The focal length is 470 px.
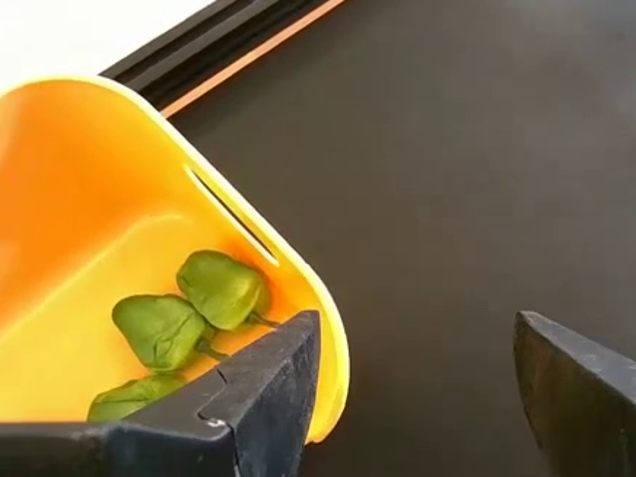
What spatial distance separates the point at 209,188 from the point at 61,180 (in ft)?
0.215

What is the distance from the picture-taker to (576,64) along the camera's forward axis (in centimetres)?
23.7

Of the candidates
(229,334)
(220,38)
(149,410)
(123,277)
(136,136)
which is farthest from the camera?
(220,38)

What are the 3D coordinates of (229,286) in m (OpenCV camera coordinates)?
(-0.034, 0.019, 0.192)

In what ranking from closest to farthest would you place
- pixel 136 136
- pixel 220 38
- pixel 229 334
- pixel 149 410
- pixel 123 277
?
pixel 149 410, pixel 136 136, pixel 229 334, pixel 123 277, pixel 220 38

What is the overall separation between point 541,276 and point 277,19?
185 mm

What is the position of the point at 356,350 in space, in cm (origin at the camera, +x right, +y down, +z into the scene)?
(1.8, 5.0, 20.8)

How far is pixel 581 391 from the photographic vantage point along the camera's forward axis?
70 mm

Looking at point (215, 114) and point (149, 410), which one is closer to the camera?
point (149, 410)

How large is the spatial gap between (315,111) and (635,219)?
0.166m

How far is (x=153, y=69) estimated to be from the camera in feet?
0.785

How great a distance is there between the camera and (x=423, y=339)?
0.206m

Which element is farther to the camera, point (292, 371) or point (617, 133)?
point (617, 133)

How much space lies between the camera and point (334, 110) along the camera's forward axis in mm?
242

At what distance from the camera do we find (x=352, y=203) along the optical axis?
22.7cm

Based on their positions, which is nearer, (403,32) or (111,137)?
(111,137)

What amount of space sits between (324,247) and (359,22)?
0.415ft

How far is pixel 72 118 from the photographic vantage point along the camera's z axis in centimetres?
17.5

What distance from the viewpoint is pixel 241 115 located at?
24.6cm

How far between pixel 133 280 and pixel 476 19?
0.219 meters

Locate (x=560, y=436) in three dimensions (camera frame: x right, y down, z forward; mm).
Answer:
(43, 35, 77)

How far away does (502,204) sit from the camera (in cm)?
21.9

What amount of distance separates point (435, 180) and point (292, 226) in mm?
73
